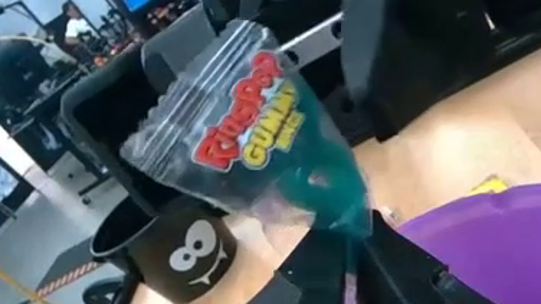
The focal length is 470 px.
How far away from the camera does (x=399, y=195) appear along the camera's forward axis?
18.84 inches

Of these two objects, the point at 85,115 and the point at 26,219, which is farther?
the point at 26,219

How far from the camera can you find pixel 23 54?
4424 mm

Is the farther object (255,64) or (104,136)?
(104,136)

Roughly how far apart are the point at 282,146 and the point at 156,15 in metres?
1.232

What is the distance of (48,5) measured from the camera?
5121 mm

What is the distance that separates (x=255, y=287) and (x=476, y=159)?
269 millimetres

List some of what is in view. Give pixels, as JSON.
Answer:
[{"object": "clear gummy packet", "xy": [242, 130]}]

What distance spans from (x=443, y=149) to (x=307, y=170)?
0.440 metres

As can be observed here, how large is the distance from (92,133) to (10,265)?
198.43 inches

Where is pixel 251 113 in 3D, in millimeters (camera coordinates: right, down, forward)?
(-4, -8, 92)

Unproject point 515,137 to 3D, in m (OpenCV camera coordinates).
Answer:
(0.239, -0.014, 0.434)

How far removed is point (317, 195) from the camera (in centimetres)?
9.4

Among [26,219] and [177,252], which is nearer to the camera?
[177,252]

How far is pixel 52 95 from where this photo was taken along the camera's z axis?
14.568 ft

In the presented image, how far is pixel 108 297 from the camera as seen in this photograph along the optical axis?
67.5 cm

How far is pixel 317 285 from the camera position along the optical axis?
68 millimetres

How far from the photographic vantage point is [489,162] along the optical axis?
43.2cm
